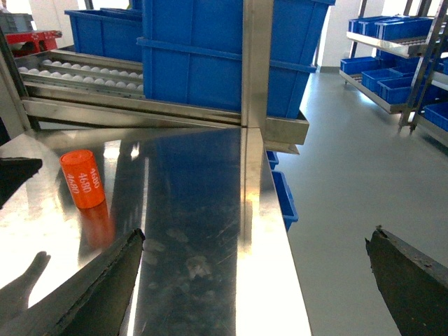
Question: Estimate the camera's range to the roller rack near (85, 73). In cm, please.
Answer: 103 cm

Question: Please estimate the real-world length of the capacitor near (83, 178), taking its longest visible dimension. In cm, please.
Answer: 9 cm

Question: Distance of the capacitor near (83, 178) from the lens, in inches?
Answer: 17 in

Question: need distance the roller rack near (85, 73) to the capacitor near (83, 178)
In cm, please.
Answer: 78 cm

